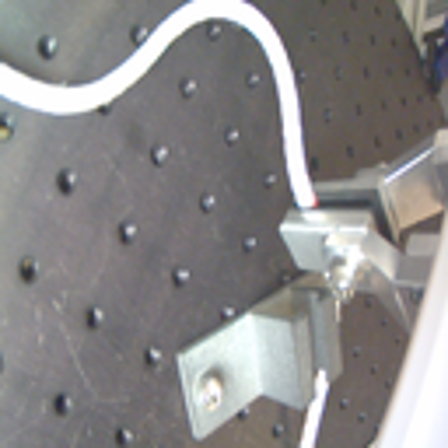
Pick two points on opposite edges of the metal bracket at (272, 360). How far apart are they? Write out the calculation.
Physical span ≈ 6.7 cm
Edges: (187, 409), (339, 322)
Span in the image = sqrt((339 - 187)^2 + (409 - 322)^2) = 175 px
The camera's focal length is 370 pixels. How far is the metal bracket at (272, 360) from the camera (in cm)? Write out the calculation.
Distance = focal length * physical span / span in the image = 370 * 6.7 / 175 = 14.2 cm
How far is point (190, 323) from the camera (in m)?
0.135
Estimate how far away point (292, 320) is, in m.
0.134
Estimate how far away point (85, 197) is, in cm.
11.2
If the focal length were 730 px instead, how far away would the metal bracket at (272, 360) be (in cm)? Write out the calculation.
Distance = focal length * physical span / span in the image = 730 * 6.7 / 175 = 27.9 cm
